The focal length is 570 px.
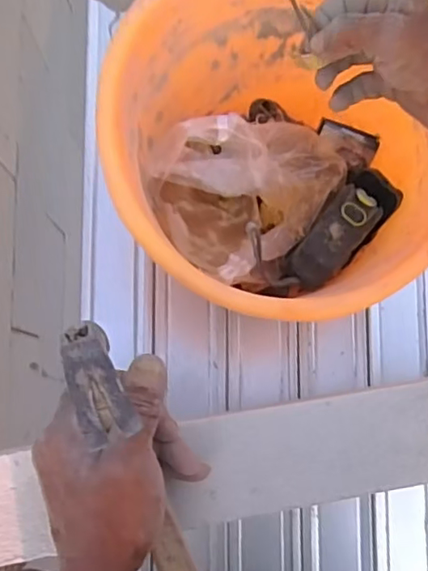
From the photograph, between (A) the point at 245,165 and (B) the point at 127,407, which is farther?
(A) the point at 245,165

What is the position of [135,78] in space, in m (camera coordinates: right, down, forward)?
(-0.059, -0.158, 0.465)

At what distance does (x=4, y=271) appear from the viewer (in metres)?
1.010

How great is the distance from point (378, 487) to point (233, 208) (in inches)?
11.28

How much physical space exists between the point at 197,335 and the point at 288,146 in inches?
8.74

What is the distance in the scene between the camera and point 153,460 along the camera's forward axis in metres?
0.334

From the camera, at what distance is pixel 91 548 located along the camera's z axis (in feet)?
1.033

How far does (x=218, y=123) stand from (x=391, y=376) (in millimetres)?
333

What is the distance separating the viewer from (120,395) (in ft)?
1.012

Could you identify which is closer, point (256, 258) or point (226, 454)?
point (226, 454)

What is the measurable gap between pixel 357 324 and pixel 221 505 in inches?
11.60

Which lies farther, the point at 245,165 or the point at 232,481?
the point at 245,165

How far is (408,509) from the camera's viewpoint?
0.575 metres

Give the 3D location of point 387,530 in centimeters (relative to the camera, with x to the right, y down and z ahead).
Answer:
(18.4, 26.0, 57.1)

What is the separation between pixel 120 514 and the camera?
1.034 feet

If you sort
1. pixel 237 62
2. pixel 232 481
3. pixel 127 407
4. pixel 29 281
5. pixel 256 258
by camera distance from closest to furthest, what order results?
pixel 127 407 → pixel 232 481 → pixel 256 258 → pixel 237 62 → pixel 29 281

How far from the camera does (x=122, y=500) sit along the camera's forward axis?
315mm

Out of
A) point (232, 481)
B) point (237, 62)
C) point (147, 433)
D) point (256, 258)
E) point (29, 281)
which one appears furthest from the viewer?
point (29, 281)

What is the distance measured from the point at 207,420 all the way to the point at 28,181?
0.865 m

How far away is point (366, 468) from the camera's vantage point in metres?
0.403

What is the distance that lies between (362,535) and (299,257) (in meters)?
0.301

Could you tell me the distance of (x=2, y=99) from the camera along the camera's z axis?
3.317 ft

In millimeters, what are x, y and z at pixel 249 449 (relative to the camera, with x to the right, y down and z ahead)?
(26, 119, 402)
